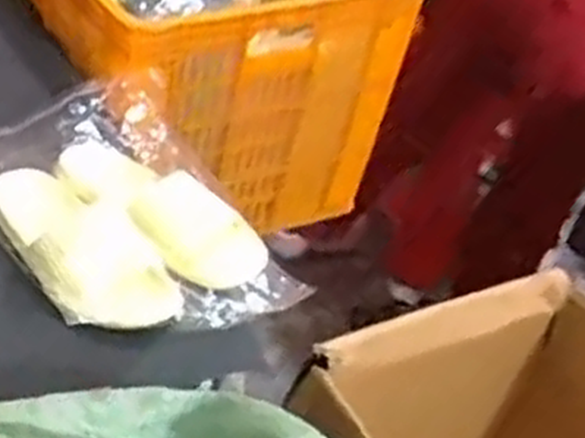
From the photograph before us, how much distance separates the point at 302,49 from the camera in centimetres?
144.7

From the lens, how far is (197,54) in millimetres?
1289

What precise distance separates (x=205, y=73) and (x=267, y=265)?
42.0 centimetres

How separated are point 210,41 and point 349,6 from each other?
0.264 meters

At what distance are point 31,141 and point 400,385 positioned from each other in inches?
24.60

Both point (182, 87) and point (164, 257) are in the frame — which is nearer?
point (164, 257)

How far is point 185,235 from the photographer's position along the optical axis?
3.310 ft

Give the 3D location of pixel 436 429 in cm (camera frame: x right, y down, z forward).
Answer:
(19.9, 30.6, 139.7)

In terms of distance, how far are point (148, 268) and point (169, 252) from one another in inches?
1.47

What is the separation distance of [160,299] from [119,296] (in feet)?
0.143

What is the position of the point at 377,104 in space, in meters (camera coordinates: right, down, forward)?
(0.131, -0.188, 1.655)

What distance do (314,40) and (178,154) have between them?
40.2cm

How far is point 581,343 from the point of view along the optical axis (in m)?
1.339

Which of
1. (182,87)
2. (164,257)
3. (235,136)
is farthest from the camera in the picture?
(235,136)

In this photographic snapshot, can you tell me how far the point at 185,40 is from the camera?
124.3cm

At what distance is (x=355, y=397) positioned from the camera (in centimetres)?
135.8

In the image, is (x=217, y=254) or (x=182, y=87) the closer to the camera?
(x=217, y=254)

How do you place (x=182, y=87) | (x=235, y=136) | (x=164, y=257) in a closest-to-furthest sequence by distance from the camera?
(x=164, y=257) < (x=182, y=87) < (x=235, y=136)

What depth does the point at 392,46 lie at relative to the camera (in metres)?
1.548

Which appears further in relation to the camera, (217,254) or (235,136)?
(235,136)

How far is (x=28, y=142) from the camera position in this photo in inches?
44.43

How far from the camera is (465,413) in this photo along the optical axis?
1382 millimetres

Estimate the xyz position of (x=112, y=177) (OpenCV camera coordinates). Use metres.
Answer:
(-0.208, -0.048, 1.063)
